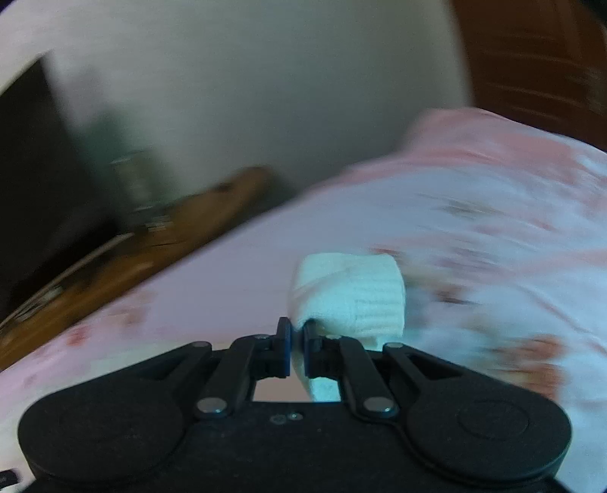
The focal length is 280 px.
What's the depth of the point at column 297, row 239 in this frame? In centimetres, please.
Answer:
40.1 cm
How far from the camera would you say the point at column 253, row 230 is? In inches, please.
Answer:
18.4 in
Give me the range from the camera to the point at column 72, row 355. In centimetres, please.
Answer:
35.8 cm
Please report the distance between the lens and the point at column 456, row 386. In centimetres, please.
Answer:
5.8 cm
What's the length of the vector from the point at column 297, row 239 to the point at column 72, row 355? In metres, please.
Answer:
0.441 m
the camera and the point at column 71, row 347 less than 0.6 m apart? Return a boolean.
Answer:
True
